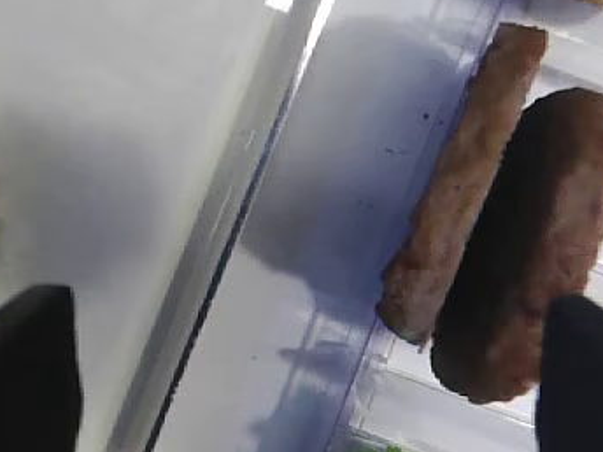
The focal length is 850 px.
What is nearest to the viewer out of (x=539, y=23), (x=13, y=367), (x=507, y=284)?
(x=13, y=367)

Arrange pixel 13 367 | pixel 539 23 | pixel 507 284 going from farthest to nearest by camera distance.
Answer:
1. pixel 539 23
2. pixel 507 284
3. pixel 13 367

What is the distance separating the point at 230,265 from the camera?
0.299 meters

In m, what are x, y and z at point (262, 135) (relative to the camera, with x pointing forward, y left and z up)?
(0.292, 0.014, 0.031)

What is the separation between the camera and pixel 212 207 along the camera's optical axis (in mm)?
295

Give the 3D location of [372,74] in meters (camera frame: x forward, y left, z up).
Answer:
(0.290, -0.024, 0.052)

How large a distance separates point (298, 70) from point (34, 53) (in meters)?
0.089

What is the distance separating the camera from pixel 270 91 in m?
0.290

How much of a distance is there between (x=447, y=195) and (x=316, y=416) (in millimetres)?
136

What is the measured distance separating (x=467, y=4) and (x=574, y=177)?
0.104m

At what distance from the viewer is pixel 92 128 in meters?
0.291

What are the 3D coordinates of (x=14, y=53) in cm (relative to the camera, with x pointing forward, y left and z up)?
(28.8, 9.7, 5.8)

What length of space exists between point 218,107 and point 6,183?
0.076m

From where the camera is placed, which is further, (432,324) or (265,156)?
(265,156)

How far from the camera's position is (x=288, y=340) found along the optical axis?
0.302 m

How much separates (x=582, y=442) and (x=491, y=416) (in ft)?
0.670

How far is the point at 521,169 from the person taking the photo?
0.224 meters

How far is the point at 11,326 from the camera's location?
0.339 ft

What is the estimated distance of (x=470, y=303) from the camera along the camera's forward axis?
0.723ft

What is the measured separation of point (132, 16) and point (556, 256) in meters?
0.164

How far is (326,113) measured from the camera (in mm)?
291

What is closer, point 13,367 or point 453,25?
point 13,367

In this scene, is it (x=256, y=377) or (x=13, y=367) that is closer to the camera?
(x=13, y=367)
